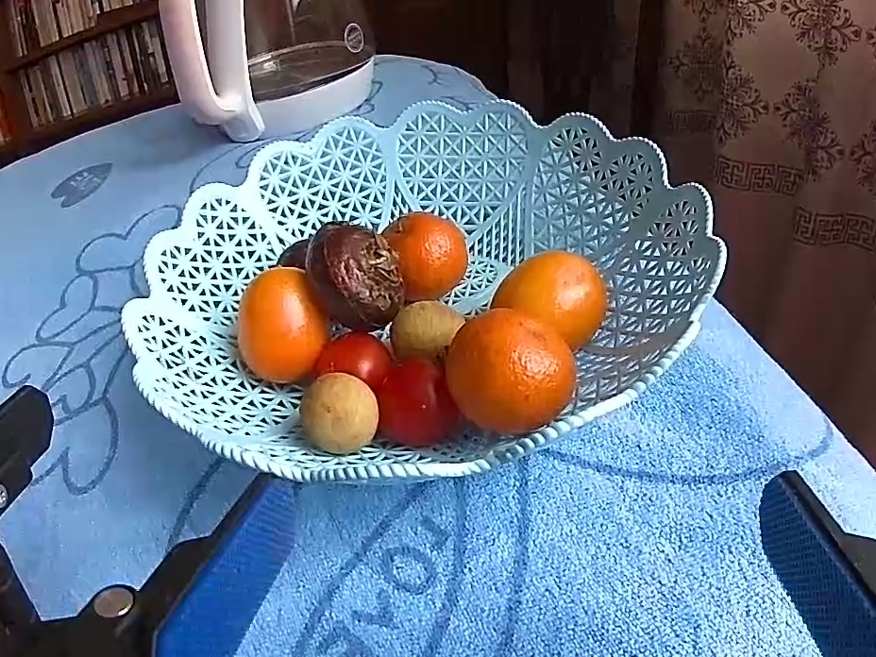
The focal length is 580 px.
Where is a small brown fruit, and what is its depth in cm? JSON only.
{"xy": [337, 412], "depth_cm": 16.3}
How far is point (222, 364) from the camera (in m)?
0.194
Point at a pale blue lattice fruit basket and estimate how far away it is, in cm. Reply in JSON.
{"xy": [520, 185], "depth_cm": 27.7}
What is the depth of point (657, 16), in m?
0.927
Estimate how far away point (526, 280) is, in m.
0.203
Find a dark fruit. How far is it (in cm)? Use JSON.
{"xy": [352, 266], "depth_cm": 19.0}
